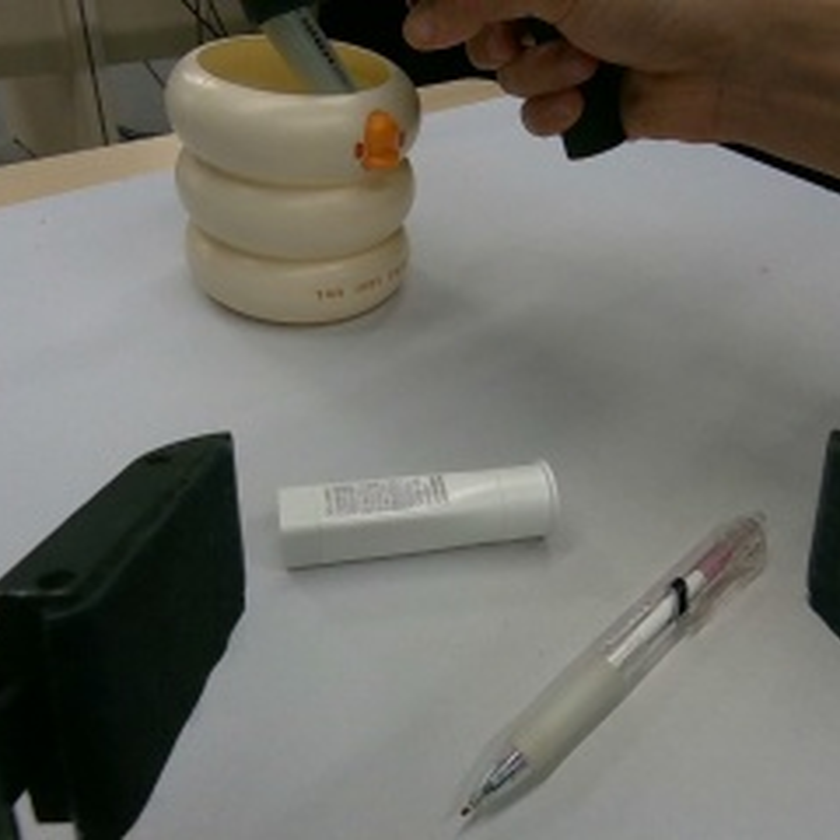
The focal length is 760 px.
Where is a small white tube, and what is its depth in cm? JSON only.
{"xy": [418, 516], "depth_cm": 23.6}
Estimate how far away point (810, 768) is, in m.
0.209
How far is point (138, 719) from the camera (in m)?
0.073
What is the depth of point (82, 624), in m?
0.064
